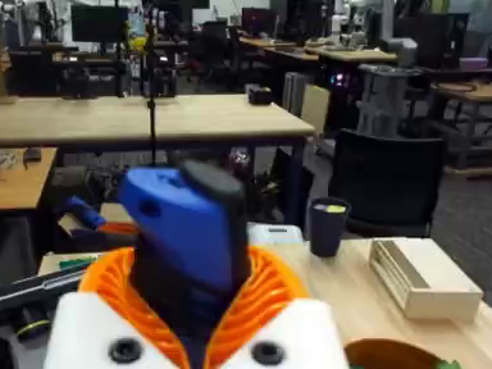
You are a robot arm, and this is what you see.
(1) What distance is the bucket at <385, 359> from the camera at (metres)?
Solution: 0.57
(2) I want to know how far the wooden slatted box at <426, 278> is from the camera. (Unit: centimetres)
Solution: 77
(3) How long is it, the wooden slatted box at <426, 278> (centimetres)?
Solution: 20
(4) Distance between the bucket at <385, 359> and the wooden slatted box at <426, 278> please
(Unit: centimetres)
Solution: 26
